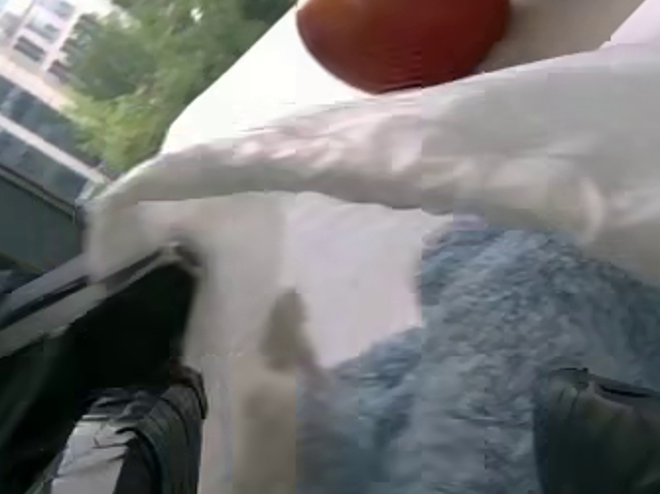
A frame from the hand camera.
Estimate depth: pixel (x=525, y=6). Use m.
The camera is 0.345 m from pixel (x=525, y=6).
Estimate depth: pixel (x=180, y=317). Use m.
The camera is 0.130 m from pixel (x=180, y=317).
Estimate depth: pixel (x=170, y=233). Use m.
The camera is 0.133 m from pixel (x=170, y=233).
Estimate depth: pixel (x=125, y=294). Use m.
The camera is 0.124 m from pixel (x=125, y=294).
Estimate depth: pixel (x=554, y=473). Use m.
The camera is 0.091 m from pixel (x=554, y=473).
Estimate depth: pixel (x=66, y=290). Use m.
The camera is 0.129 m from pixel (x=66, y=290).
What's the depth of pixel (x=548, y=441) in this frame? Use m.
Close to 0.094 m.
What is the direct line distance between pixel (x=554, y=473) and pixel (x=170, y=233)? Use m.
Around 0.074 m.
